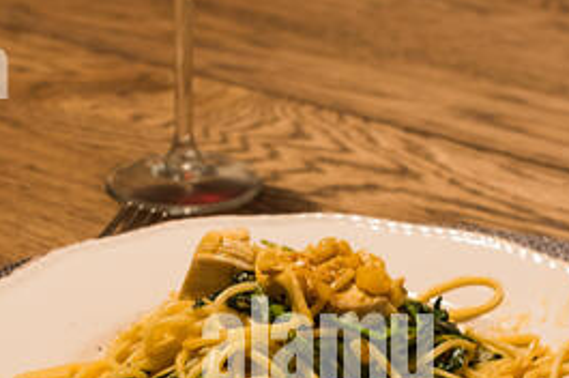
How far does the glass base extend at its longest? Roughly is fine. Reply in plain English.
Maybe 7 cm.

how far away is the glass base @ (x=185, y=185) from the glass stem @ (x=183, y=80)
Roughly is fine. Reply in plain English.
Approximately 5 cm.

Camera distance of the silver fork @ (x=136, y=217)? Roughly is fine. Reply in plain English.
75 cm from the camera.

